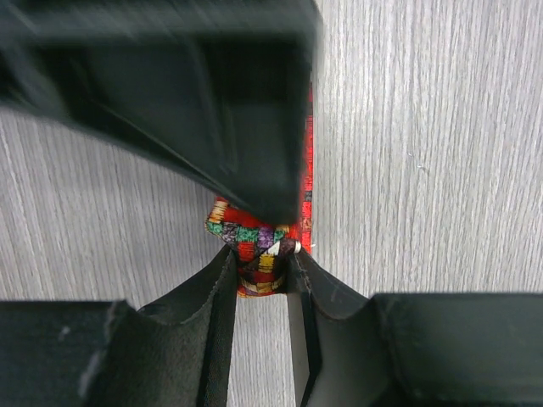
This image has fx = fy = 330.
If you measured straight from the surface at (264,13) to the surface at (510,120) with a ruler, what would you get?
[1] 105 millimetres
[2] 46 millimetres
[3] 69 millimetres
[4] 160 millimetres
Answer: 4
When you look at this photo, can you tell me which of the two, the surface at (349,94) or the surface at (264,13), is positioned farther away from the camera that took it?
[1] the surface at (349,94)
[2] the surface at (264,13)
Answer: 1
Find the depth of the surface at (432,173).
[1] 172 millimetres
[2] 112 millimetres
Answer: 1
Give me the depth of the surface at (121,211).
[1] 99 millimetres
[2] 177 millimetres
[3] 55 millimetres
[4] 31 millimetres
Answer: 2
